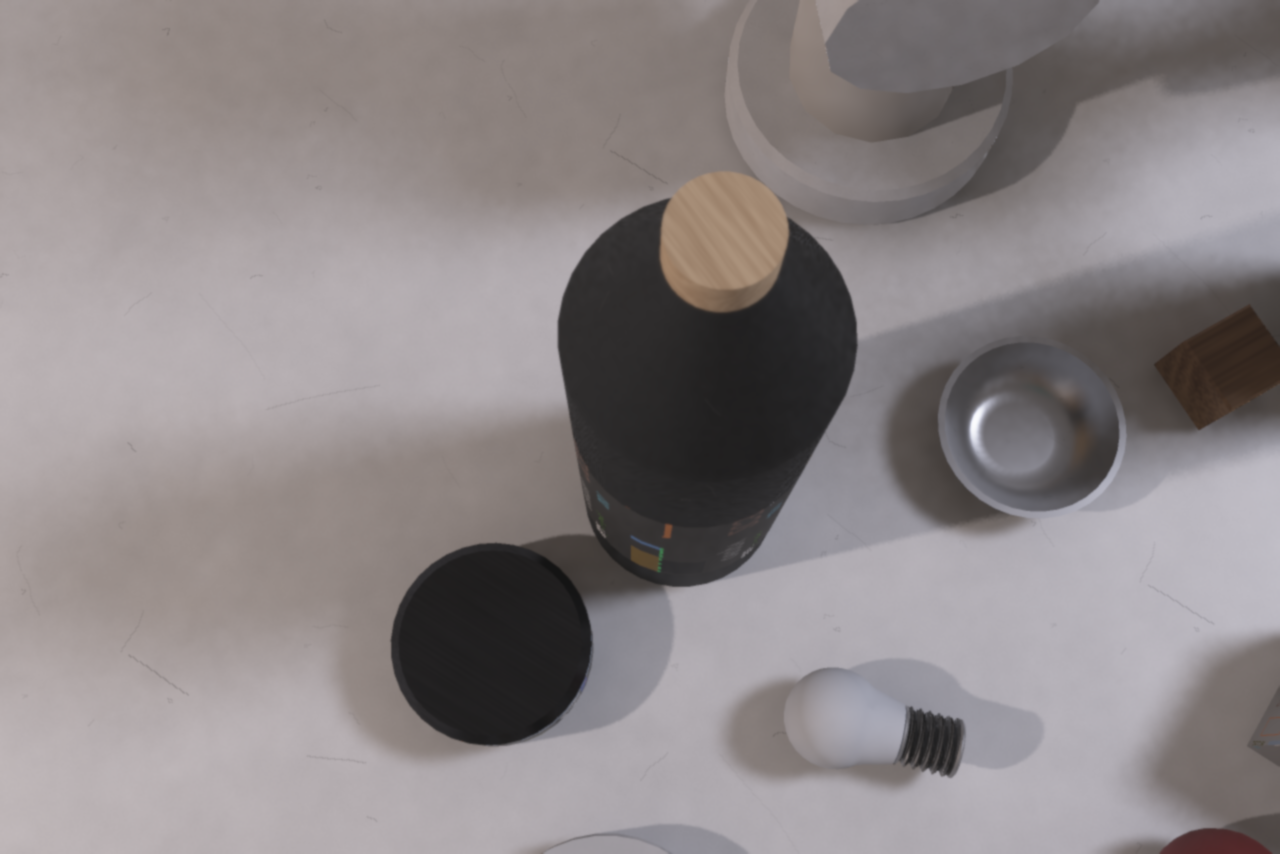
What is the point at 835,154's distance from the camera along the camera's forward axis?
62.7 cm

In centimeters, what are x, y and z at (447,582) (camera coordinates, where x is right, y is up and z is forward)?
(-8.2, -6.6, 57.8)

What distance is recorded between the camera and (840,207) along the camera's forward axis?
0.636 metres

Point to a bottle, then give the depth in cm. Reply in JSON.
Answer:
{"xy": [700, 374], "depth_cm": 35.6}

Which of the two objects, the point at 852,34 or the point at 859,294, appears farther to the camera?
the point at 859,294

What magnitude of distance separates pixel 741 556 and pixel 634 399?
21.2 centimetres

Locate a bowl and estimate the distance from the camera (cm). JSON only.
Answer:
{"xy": [1032, 427], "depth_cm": 62.7}

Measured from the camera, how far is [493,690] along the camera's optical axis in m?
0.567

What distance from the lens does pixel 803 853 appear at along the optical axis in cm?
58.5

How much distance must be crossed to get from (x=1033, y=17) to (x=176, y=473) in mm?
416

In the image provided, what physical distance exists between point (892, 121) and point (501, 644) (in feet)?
0.945

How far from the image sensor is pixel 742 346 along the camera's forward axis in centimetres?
34.9

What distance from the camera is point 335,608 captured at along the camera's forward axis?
610 millimetres

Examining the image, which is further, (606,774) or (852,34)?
(606,774)

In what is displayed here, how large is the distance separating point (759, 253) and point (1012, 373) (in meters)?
0.340

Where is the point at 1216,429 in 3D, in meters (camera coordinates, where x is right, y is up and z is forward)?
(0.268, -0.001, 0.632)

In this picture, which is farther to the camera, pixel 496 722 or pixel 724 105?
pixel 724 105

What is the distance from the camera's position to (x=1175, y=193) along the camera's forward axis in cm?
66.1

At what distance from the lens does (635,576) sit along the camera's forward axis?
614 mm
